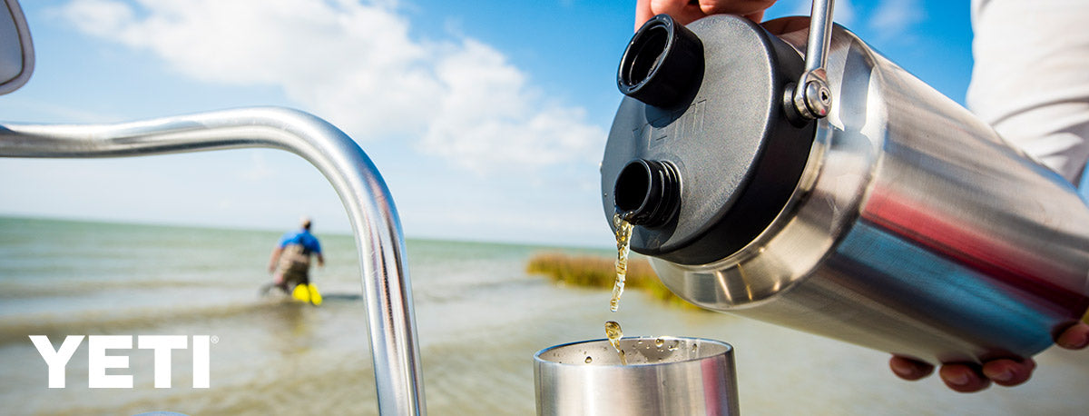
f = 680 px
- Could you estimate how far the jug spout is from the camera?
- 14.2 inches
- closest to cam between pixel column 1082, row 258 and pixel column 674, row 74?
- Pixel column 674, row 74
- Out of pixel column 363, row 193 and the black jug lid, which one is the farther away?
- The black jug lid
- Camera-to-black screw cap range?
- 14.6 inches
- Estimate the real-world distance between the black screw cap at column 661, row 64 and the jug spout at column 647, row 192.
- 2.8 inches
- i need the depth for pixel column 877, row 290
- 15.7 inches
